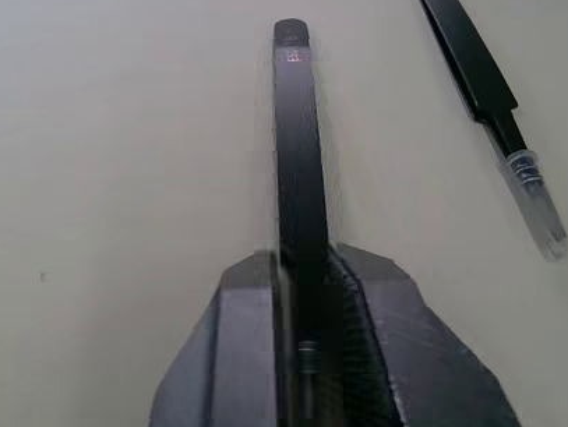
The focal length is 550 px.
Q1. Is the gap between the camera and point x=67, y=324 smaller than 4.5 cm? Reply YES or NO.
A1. NO.

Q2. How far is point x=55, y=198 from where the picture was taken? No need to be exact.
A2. 11 cm.

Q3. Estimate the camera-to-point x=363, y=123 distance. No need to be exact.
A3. The depth is 12 cm.

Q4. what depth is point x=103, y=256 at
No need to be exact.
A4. Point x=103, y=256 sits about 10 cm away.

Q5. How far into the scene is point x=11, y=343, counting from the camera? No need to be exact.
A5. The camera is 9 cm from point x=11, y=343.

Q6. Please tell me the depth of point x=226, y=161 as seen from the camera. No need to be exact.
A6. 12 cm or so.

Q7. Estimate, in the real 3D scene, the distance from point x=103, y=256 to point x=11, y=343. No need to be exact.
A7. 2 cm or so.

